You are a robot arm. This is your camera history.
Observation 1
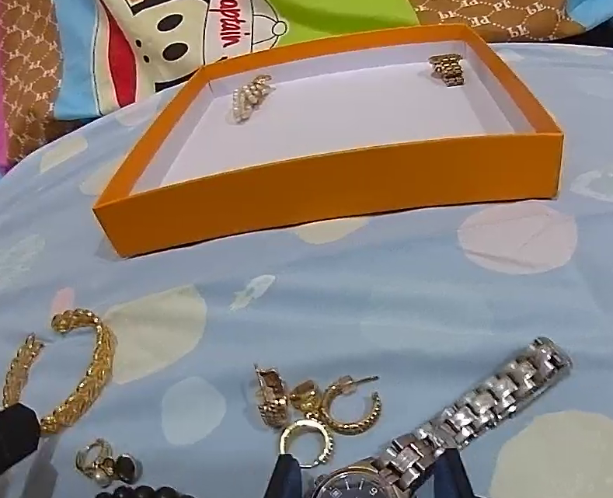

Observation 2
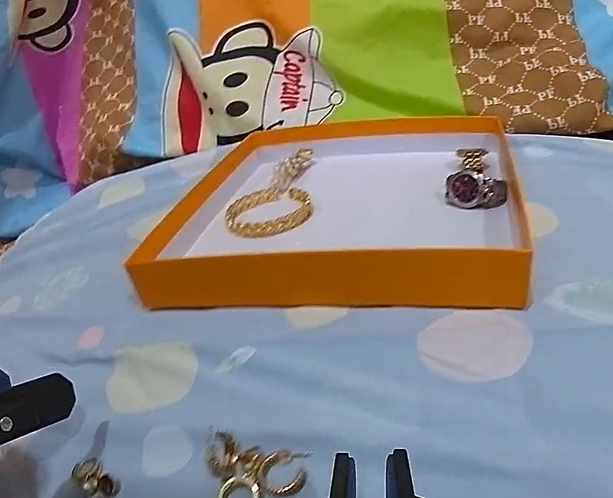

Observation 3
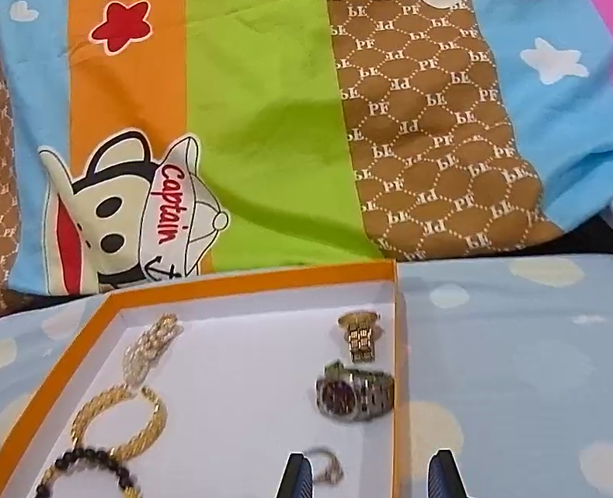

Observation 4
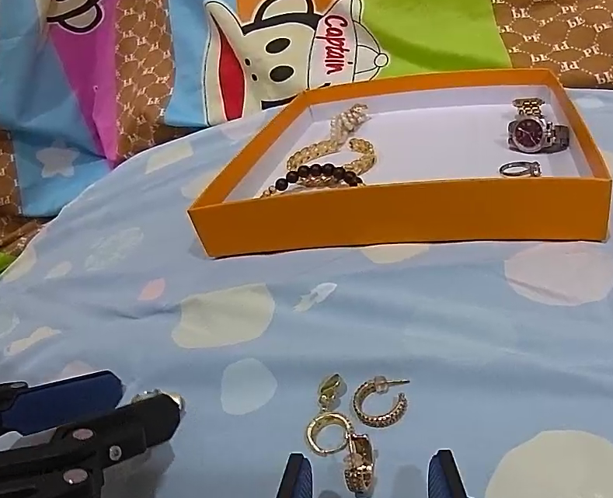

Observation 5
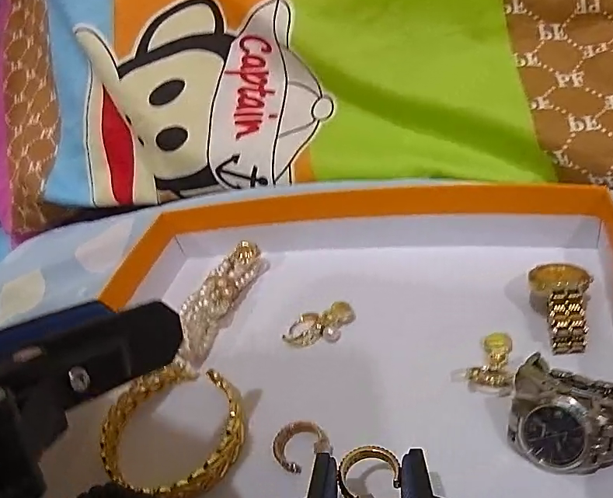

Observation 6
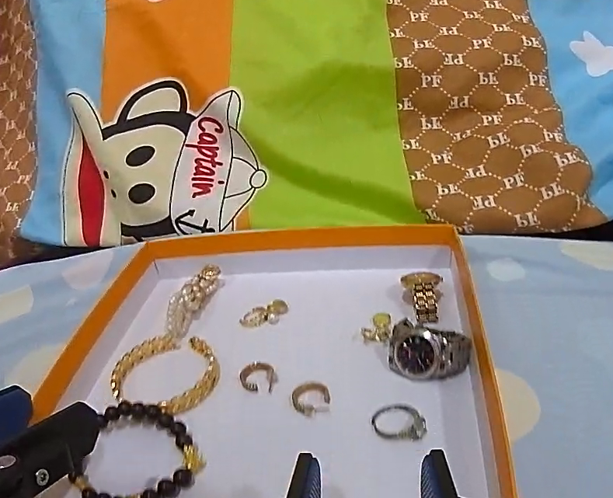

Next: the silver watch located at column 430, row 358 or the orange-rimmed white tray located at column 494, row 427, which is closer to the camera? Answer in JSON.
{"value": "orange-rimmed white tray"}
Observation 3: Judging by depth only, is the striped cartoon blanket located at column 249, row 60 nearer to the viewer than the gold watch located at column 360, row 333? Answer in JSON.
{"value": false}
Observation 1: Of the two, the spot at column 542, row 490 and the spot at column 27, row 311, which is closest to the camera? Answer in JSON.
{"value": "spot at column 542, row 490"}
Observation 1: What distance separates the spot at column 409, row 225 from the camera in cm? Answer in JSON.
{"value_cm": 19.5}
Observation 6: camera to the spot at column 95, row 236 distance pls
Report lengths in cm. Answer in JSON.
{"value_cm": 45.3}
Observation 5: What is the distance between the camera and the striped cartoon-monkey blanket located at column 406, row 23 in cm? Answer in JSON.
{"value_cm": 28.3}
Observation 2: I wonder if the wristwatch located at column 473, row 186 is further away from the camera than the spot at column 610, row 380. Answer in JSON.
{"value": true}
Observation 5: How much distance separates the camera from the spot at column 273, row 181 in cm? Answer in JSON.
{"value_cm": 31.7}
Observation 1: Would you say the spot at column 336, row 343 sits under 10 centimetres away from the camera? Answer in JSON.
{"value": false}
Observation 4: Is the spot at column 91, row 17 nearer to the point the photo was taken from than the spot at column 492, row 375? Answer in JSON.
{"value": false}
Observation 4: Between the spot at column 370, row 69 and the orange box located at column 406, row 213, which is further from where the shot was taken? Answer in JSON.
{"value": "spot at column 370, row 69"}
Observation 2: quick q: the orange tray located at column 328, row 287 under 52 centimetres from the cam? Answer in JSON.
{"value": true}
